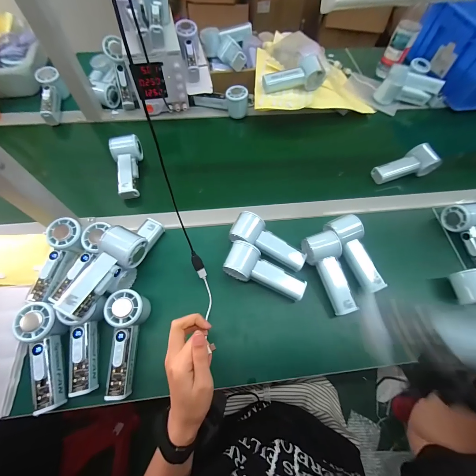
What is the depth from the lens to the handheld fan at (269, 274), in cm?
43.0
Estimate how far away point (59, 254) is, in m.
0.395
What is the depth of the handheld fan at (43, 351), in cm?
35.0
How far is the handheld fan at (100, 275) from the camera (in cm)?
37.1
